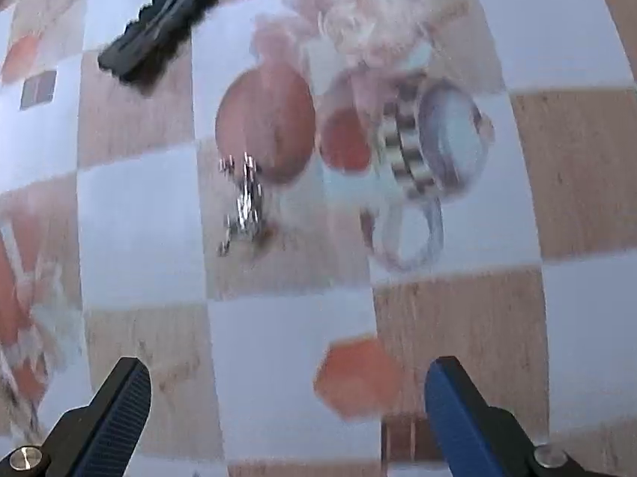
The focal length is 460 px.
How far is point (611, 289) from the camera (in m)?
0.141
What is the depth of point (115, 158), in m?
0.196
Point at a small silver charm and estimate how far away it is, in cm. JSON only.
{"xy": [246, 224], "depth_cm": 17.8}
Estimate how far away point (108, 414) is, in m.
0.086
